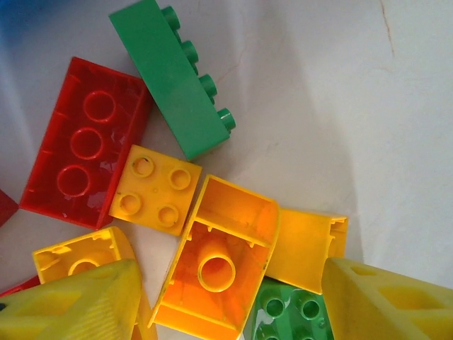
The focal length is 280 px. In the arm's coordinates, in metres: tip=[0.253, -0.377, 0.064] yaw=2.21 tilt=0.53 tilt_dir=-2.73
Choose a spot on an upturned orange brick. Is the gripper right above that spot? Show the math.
Upturned orange brick: at (216, 269)
Where the gripper would land: (229, 269)
Error right in the image ≈ -0.004 m
Error up in the image ≈ -0.001 m
Image right, in the arm's axes = (cos(yaw), sin(yaw)) = (cos(2.21), sin(2.21)) = (-0.597, 0.803)
Image up, in the arm's axes = (-sin(yaw), cos(yaw)) = (-0.803, -0.597)
Move = error right × image right + error up × image up = -0.004 × (-0.597, 0.803) + (-0.001) × (-0.803, -0.597) = (0.003, -0.003) m
Target = tip + move = (0.253, -0.377) + (0.003, -0.003) = (0.256, -0.380) m
Distance to move = √(0.003² + (-0.003)²) = 0.004 m
Lined up (within 0.02 m)? 0.004 < 0.02, so yes
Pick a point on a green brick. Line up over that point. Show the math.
Green brick: at (287, 314)
Where the gripper would land: (229, 269)
Error right in the image ≈ 0.028 m
Error up in the image ≈ -0.027 m
Image right, in the arm's axes = (cos(yaw), sin(yaw)) = (cos(2.21), sin(2.21)) = (-0.597, 0.803)
Image up, in the arm's axes = (-sin(yaw), cos(yaw)) = (-0.803, -0.597)
Move = error right × image right + error up × image up = 0.028 × (-0.597, 0.803) + (-0.027) × (-0.803, -0.597) = (0.005, 0.039) m
Target = tip + move = (0.253, -0.377) + (0.005, 0.039) = (0.258, -0.338) m
Distance to move = √(0.005² + 0.039²) = 0.039 m
Lined up before moving (within 0.02 m)? 0.039 ≥ 0.02, so no
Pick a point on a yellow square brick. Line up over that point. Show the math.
Yellow square brick: at (156, 187)
Where the gripper would land: (229, 269)
Error right in the image ≈ -0.028 m
Error up in the image ≈ 0.029 m
Image right, in the arm's axes = (cos(yaw), sin(yaw)) = (cos(2.21), sin(2.21)) = (-0.597, 0.803)
Image up, in the arm's axes = (-sin(yaw), cos(yaw)) = (-0.803, -0.597)
Move = error right × image right + error up × image up = -0.028 × (-0.597, 0.803) + 0.029 × (-0.803, -0.597) = (-0.007, -0.040) m
Target = tip + move = (0.253, -0.377) + (-0.007, -0.040) = (0.246, -0.417) m
Distance to move = √((-0.007)² + (-0.040)²) = 0.041 m
Lined up before moving (within 0.02 m)? 0.041 ≥ 0.02, so no
